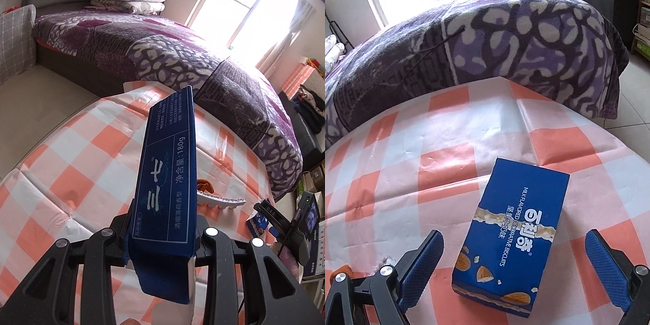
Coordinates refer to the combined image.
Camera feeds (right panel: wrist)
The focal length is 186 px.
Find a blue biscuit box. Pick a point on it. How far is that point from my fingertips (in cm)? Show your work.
Where the fingertips would meet: at (517, 233), depth ≈ 12.9 cm
Blue biscuit box: at (515, 235), depth ≈ 11.2 cm
Forward = object depth − fingertip depth = 11.2 − 12.9 = -1.7 cm
Right of the fingertips ≈ -0.1 cm
Down from the fingertips ≈ -0.4 cm
Total distance = √(forward² + right² + down²) = √((-1.7)² + (-0.1)² + (-0.4)²) = 1.7 cm
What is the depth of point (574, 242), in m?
0.123
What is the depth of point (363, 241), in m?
0.132
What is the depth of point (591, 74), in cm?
23.3
